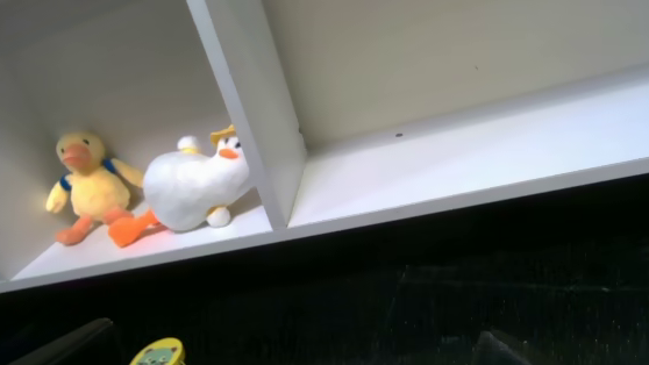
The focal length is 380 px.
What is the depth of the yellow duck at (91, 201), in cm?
45.8
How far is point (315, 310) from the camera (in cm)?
35.0
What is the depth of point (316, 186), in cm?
38.0
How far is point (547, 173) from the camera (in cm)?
27.7
